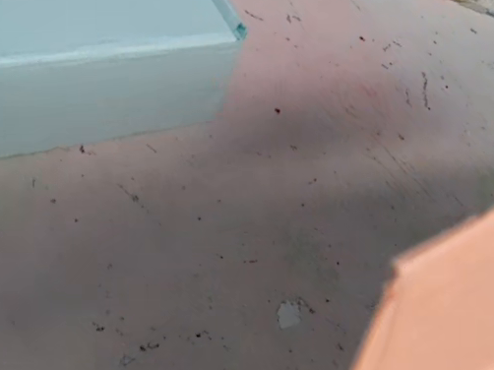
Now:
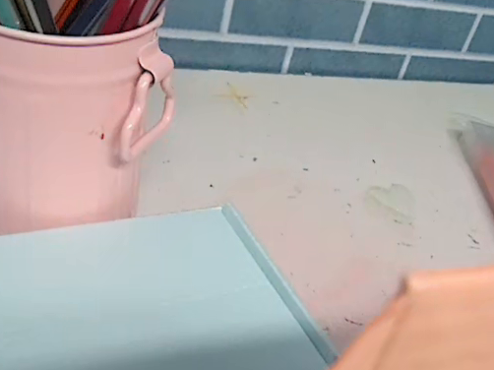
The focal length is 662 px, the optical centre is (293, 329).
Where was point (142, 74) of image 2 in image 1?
out of view
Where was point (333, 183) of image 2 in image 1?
out of view
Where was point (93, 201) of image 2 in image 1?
out of view
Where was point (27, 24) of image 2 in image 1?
out of view
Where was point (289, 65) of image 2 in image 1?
out of view
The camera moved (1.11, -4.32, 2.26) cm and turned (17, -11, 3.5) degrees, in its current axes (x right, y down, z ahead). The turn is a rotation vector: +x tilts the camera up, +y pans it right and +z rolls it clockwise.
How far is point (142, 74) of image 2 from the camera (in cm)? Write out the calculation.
Match in image 1: out of view, so can't triangulate
Depth ≈ 26.4 cm
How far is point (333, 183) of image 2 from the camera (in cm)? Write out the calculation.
Match in image 1: out of view, so can't triangulate
Depth ≈ 44.5 cm
